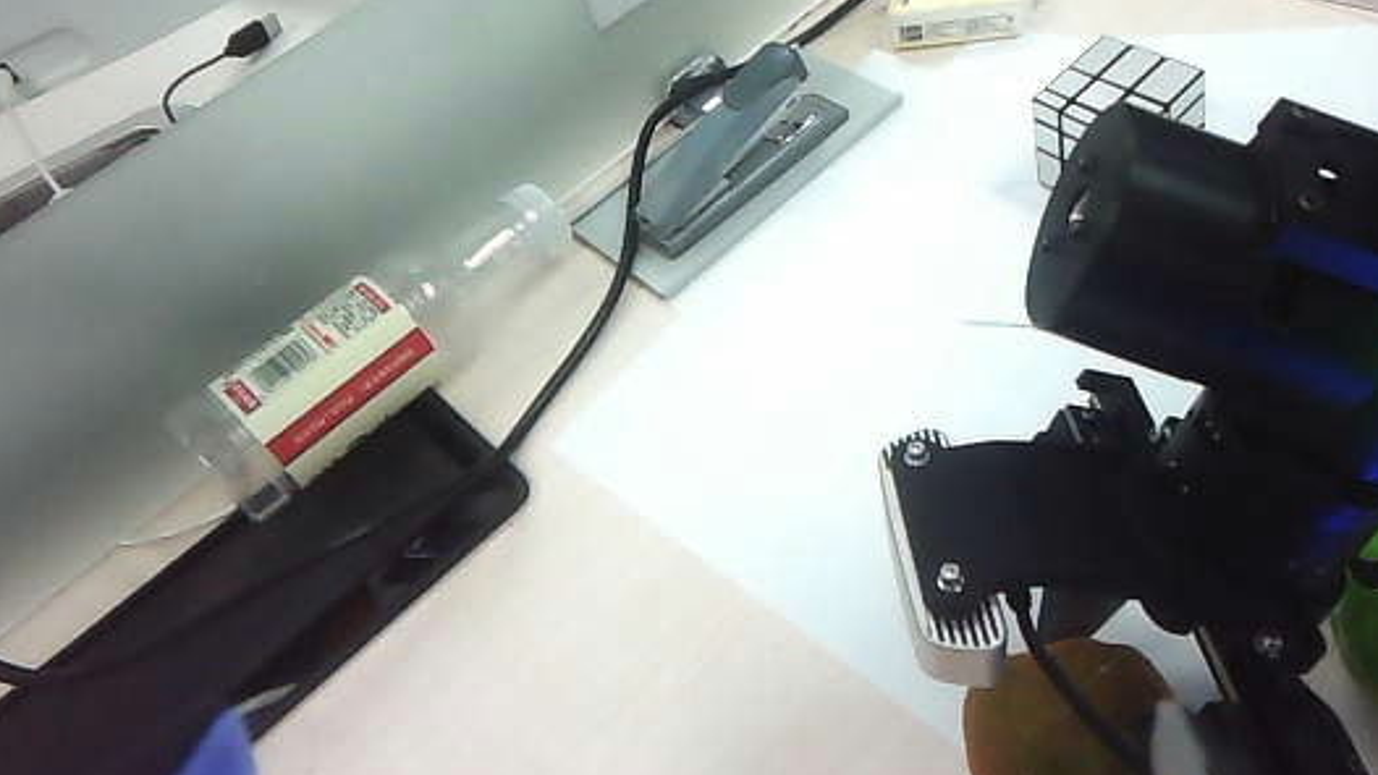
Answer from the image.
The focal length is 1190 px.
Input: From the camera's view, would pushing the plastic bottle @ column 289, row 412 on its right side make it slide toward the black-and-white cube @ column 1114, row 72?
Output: no
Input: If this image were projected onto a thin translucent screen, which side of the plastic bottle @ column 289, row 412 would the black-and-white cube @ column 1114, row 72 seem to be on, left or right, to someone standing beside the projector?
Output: right
